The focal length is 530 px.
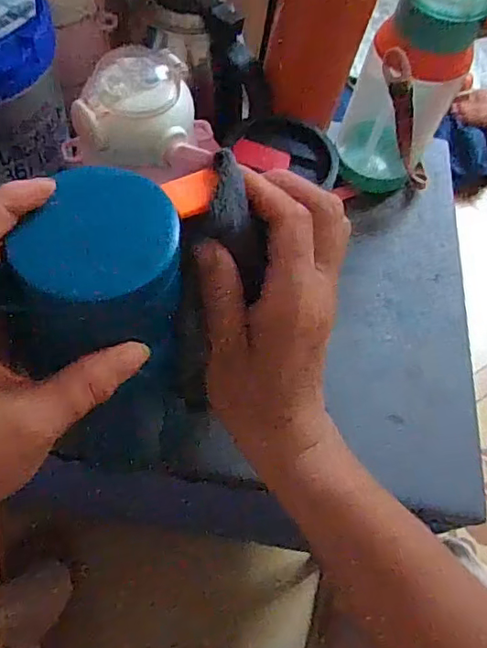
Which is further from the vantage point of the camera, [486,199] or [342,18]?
[486,199]

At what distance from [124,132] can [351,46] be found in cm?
20.6

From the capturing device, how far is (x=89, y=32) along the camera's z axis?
436 mm

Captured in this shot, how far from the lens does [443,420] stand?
434 millimetres

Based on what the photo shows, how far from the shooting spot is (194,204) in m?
0.237

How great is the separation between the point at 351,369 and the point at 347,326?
0.038m

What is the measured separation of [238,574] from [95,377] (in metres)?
0.672

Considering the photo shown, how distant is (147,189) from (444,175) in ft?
1.426

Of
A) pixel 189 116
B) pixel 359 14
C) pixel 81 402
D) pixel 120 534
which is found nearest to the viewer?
pixel 81 402

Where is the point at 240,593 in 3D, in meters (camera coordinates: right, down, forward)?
(-0.006, 0.396, 0.789)

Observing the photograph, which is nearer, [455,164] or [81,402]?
[81,402]

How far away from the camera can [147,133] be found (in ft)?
1.123

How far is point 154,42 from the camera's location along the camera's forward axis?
17.64 inches

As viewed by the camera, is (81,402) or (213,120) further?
(213,120)

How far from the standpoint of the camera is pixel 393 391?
1.444 feet

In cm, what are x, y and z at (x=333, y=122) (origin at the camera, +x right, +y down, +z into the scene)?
(8.7, -19.7, 52.2)

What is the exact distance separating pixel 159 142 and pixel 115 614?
26.45 inches

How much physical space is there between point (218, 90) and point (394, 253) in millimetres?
219

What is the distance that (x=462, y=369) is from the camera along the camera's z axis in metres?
0.463

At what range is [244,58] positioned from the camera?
0.434 meters

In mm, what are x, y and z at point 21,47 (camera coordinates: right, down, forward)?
(-139, -174, 319)

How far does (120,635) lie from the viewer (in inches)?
29.01

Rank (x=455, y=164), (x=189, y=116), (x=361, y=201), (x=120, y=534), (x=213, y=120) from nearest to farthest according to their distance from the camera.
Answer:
(x=189, y=116), (x=213, y=120), (x=361, y=201), (x=120, y=534), (x=455, y=164)
